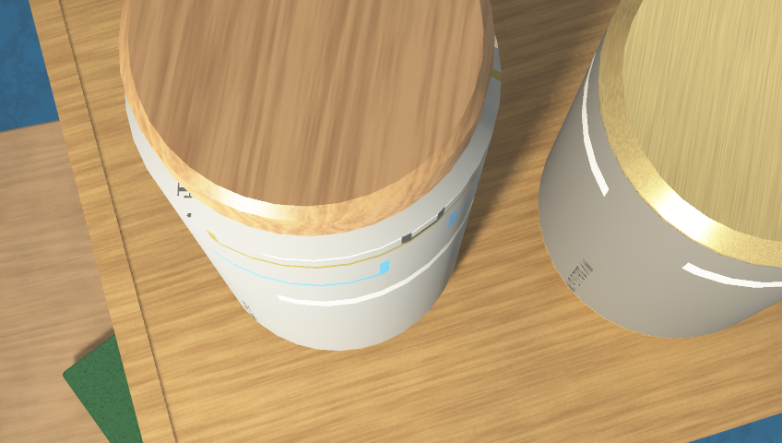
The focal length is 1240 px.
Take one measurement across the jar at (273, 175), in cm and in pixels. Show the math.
True span ≈ 5.9 cm
Opposite edges: (151, 175), (479, 175)
Span in pixels = 479 − 151 = 328 px
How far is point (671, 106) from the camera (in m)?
0.24
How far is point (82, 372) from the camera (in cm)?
94.3
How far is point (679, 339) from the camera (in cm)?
34.5
